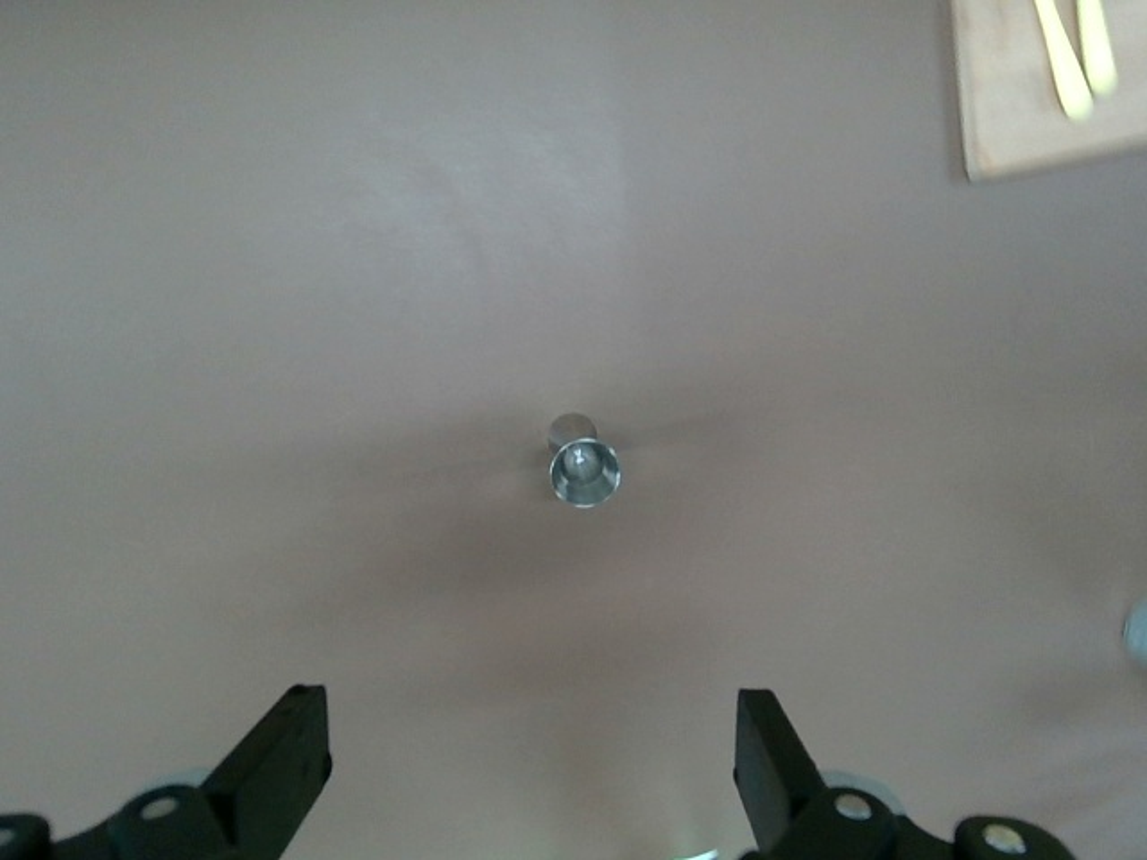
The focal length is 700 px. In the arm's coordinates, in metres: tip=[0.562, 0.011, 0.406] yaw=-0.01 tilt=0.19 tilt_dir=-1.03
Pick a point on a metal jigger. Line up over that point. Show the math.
Metal jigger: pixel (586, 470)
Spot straight below the gripper: (514, 389)
Gap right in the picture ~ 0.048 m
Gap up in the picture ~ -0.045 m
Picture right, in the arm's axes = (cos(yaw), sin(yaw)) = (cos(-0.01), sin(-0.01)) = (1.000, -0.010)
Picture up, in the arm's axes = (-sin(yaw), cos(yaw)) = (0.010, 1.000)
Move = gap right * picture right + gap up * picture up = 0.048 * (1.000, -0.010) + (-0.045) * (0.010, 1.000) = (0.048, -0.045) m
Goal = tip + move = (0.562, 0.011) + (0.048, -0.045) = (0.610, -0.034) m
Length of the move = sqrt(0.048**2 + (-0.045)**2) = 0.066 m
Lined up already (within 0.02 m)? 0.066 >= 0.02, so no
